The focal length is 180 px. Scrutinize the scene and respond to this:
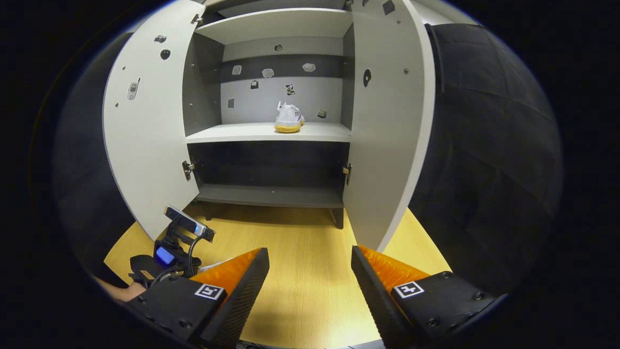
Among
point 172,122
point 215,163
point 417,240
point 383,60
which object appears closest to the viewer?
point 383,60

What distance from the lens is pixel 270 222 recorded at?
0.545 metres

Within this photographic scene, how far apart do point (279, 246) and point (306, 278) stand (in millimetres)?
139

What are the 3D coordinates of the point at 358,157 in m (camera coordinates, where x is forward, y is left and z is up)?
(0.346, -0.100, 0.040)

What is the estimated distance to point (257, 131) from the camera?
1.414 feet

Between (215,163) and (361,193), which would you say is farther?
(215,163)

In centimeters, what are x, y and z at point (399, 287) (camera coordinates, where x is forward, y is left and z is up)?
(6.2, -4.8, -6.9)

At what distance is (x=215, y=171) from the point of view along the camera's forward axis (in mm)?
597

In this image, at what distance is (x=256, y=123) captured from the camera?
58.1 cm

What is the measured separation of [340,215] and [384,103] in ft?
1.311

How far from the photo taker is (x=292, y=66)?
1.725ft

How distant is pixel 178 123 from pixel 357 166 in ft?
1.553

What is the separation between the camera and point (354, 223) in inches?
13.84

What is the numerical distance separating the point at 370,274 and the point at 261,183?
20.02 inches

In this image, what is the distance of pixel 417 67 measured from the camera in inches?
4.44

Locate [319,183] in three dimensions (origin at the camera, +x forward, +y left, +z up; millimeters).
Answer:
(568, -31, -33)

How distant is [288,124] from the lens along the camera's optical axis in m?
0.381

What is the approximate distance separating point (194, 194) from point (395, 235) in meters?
0.657

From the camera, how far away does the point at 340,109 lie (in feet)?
1.989

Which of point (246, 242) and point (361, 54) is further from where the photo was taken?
point (246, 242)

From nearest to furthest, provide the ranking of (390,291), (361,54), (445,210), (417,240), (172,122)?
1. (390,291)
2. (361,54)
3. (172,122)
4. (417,240)
5. (445,210)

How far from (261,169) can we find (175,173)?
34.2 cm

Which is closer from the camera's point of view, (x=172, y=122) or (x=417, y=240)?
(x=172, y=122)
